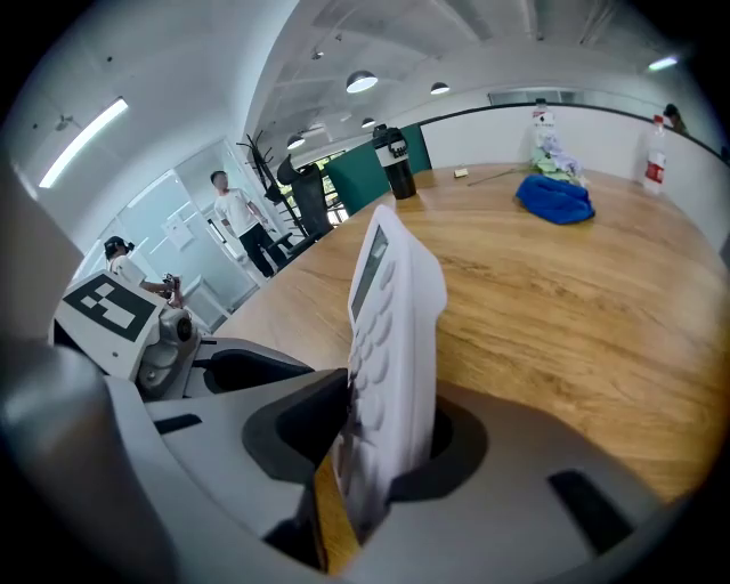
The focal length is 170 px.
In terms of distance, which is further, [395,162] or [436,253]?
[395,162]

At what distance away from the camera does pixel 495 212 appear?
242 millimetres

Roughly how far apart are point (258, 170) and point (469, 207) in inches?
86.15

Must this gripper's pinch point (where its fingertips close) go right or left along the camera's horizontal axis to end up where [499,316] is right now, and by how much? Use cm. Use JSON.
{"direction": "right", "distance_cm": 12.3}

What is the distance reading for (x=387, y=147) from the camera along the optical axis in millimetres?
366

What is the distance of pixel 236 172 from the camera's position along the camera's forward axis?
218.5 cm

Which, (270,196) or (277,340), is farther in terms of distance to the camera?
(270,196)

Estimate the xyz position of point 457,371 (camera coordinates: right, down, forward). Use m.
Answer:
(0.069, 0.062, 0.113)

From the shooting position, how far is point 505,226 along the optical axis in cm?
20.7

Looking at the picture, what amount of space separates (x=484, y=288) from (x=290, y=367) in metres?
0.203

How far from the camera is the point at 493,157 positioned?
1.516ft

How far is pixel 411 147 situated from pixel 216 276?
339.1cm

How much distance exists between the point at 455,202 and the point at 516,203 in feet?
0.402

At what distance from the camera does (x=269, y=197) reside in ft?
5.272

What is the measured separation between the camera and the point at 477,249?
0.649 ft

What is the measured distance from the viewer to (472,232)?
227mm

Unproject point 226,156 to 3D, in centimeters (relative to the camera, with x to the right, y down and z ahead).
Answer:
(-233.5, -220.4, 195.9)

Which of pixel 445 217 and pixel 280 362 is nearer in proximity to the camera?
pixel 280 362

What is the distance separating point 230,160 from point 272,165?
90.71 inches

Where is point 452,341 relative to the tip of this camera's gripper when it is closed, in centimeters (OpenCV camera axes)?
(7.9, -0.9, 2.5)

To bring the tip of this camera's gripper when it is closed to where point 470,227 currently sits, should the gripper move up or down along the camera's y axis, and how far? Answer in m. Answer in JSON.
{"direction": "up", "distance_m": 0.149}

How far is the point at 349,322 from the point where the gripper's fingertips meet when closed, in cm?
9.1

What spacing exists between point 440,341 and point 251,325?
324 millimetres

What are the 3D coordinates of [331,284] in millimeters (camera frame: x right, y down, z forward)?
(-56, -7, 269)

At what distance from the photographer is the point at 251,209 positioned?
6.428 feet

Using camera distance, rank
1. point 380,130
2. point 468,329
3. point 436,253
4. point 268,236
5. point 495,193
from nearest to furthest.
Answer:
point 468,329
point 436,253
point 495,193
point 380,130
point 268,236

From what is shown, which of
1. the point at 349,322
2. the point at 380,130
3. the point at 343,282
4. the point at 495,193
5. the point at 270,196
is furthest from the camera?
the point at 270,196
